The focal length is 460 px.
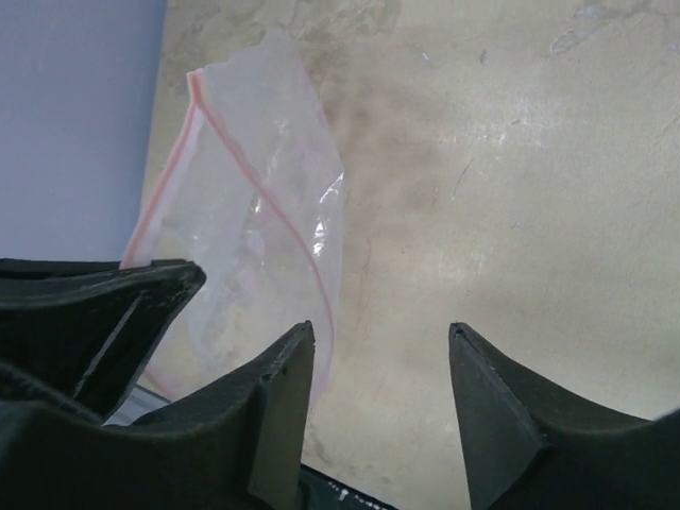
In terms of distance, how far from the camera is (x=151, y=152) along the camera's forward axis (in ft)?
2.123

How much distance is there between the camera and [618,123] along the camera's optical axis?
287 millimetres

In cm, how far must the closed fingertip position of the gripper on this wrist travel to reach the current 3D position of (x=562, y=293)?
20.8

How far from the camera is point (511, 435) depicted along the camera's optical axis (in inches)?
3.12

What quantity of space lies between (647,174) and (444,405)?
217 millimetres

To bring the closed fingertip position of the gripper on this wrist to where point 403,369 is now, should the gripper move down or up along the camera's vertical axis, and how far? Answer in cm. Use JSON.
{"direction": "down", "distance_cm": 6.6}

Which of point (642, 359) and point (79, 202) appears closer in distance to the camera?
point (642, 359)

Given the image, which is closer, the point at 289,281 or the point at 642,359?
the point at 642,359

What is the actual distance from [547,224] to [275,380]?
0.267m

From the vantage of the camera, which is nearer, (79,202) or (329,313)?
(329,313)

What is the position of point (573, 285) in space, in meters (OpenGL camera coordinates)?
(0.158, -0.021, -0.298)

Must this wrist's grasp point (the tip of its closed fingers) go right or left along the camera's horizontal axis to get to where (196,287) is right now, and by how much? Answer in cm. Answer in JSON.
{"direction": "left", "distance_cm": 8.4}

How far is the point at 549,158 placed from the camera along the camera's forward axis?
12.35 inches

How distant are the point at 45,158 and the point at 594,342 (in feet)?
2.053

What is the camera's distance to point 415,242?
0.378 m

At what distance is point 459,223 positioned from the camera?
354 millimetres

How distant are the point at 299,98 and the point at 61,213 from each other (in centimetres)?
35.1

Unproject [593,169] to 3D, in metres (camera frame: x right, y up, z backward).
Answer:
(0.171, 0.058, -0.295)

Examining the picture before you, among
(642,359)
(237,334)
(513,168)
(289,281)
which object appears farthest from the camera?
(237,334)

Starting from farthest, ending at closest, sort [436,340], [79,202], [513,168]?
[79,202], [436,340], [513,168]

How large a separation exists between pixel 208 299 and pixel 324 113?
0.249 metres

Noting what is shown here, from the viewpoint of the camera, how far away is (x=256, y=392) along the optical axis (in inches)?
3.64

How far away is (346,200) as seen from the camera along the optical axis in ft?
1.400

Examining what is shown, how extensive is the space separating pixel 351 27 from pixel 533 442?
1.466 feet

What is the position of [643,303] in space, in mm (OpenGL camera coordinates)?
(191, -30, -270)

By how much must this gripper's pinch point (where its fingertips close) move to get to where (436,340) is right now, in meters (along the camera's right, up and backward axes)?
(0.063, -0.040, -0.212)

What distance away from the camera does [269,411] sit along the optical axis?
0.320ft
